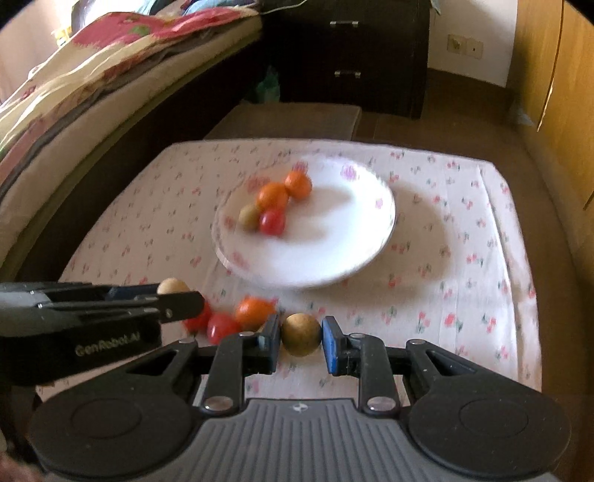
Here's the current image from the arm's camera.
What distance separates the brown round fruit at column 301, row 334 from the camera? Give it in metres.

Its depth is about 0.133 m.

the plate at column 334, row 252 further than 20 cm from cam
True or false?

true

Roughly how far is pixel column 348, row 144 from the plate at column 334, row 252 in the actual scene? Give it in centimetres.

roughly 20.0 cm

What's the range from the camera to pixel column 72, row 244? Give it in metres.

Depth: 0.336 m.

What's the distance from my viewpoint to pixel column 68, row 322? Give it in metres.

I'd estimate 0.079 m.

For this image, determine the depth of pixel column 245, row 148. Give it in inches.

Maybe 16.4 in.

